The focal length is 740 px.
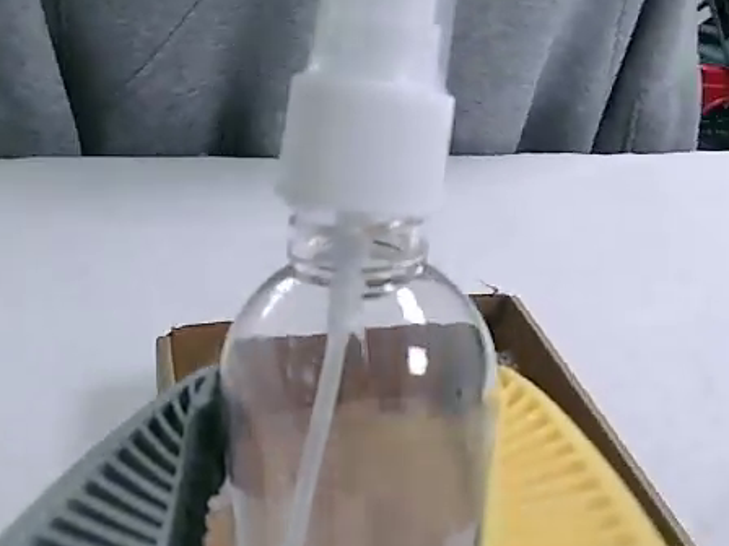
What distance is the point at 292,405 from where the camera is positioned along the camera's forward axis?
0.10 meters

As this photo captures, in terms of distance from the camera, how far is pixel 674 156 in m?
0.49

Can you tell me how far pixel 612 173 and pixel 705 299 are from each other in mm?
101

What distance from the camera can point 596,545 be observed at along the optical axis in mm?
84

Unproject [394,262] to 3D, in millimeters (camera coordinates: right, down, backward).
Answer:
(4, -1, -95)

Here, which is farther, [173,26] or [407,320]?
[173,26]

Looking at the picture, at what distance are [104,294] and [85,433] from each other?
68 millimetres

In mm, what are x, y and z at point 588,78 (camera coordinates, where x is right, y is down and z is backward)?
(143, -125, -484)

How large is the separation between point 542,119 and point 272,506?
1.441 feet

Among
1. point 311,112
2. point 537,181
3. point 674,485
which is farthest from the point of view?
point 537,181

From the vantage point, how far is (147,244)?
1.123ft

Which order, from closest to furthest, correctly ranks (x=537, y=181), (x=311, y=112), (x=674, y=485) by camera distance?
(x=311, y=112) → (x=674, y=485) → (x=537, y=181)

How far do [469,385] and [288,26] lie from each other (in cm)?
35.3

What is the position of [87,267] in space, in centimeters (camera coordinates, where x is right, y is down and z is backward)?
(-12.5, -0.2, -32.4)

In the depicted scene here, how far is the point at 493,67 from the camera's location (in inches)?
18.27

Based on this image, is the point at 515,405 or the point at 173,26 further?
the point at 173,26

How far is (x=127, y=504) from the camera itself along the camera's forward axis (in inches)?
3.58

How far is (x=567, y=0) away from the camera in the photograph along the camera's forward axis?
0.44 metres

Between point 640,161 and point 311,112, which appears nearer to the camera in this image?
point 311,112

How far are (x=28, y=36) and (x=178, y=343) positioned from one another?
0.766 ft

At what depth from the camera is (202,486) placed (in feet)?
0.33

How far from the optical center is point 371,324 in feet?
0.31

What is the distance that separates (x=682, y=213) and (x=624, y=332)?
0.379ft
